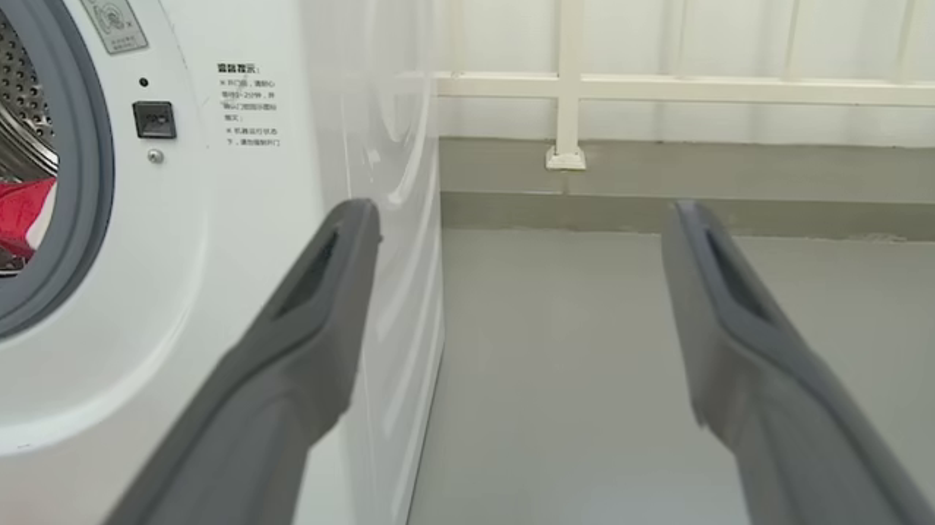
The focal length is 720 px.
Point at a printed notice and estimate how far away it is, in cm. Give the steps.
Position in the image: (246, 88)
Edges: (246, 63), (252, 147)
Size in pixels = √((252 - 246)² + (147 - 63)²) = 84 px
Real size ≈ 4.6 cm
Depth = focal length · real size / size in pixels = 720 · 4.6 / 84 = 39.4 cm
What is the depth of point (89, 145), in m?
0.420
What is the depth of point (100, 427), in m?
0.478
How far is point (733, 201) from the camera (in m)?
1.245
